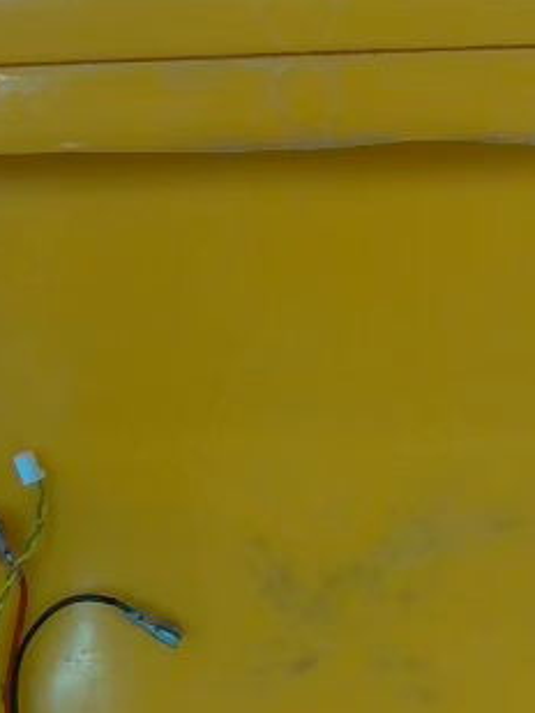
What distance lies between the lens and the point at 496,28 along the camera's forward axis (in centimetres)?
15.1

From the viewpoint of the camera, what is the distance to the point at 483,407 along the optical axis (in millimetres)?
242

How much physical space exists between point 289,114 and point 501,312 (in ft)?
0.319

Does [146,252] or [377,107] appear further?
[146,252]

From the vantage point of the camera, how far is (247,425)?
251mm

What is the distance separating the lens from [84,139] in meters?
0.166

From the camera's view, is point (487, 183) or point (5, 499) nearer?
point (487, 183)

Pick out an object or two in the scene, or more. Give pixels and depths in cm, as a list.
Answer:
- black lead (17, 681): 28.9 cm

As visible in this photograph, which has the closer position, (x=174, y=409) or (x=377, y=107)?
(x=377, y=107)

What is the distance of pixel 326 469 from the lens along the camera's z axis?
0.830 ft

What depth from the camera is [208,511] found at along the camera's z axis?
26.1 centimetres

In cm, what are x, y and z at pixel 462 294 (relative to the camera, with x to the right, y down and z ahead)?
(5.0, -1.6, 23.2)

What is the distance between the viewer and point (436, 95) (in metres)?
0.156

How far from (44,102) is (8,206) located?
78mm

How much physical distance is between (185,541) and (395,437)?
0.068 metres

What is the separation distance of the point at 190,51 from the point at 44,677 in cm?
20.7

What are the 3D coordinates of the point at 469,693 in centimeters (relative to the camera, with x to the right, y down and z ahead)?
(6.1, 10.2, 27.3)

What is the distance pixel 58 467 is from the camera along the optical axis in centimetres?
26.1
